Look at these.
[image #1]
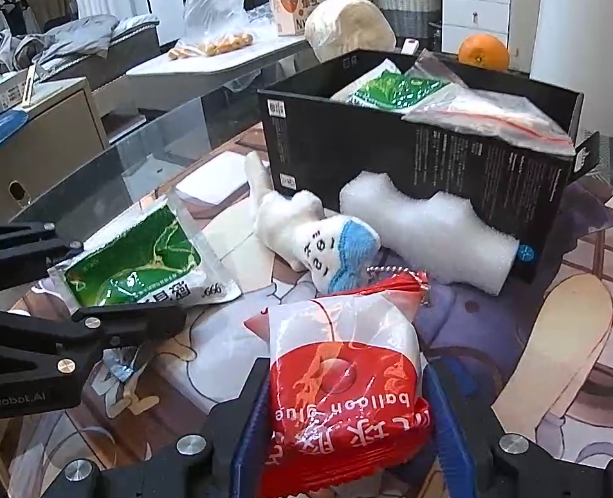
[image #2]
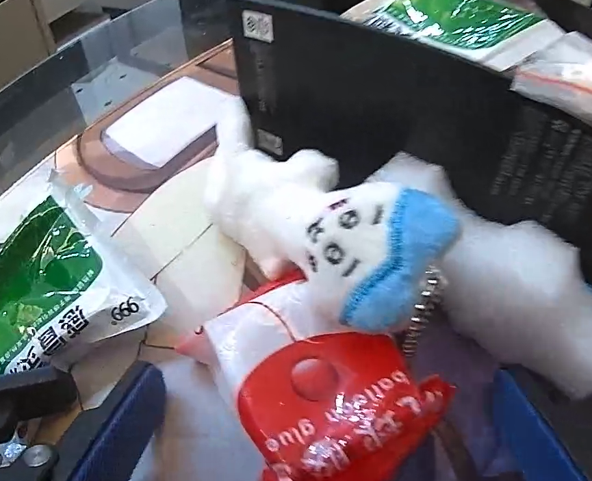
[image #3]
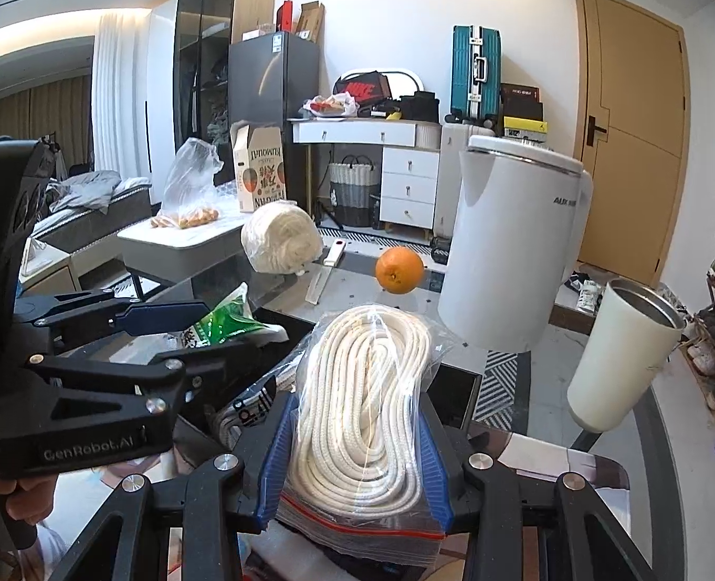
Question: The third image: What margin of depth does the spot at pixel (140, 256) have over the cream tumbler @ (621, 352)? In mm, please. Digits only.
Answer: 818

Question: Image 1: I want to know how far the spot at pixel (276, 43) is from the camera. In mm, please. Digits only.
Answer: 1078

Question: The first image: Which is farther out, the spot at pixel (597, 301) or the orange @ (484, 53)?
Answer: orange @ (484, 53)

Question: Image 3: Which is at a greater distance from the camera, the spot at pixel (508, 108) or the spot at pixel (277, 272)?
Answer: spot at pixel (508, 108)

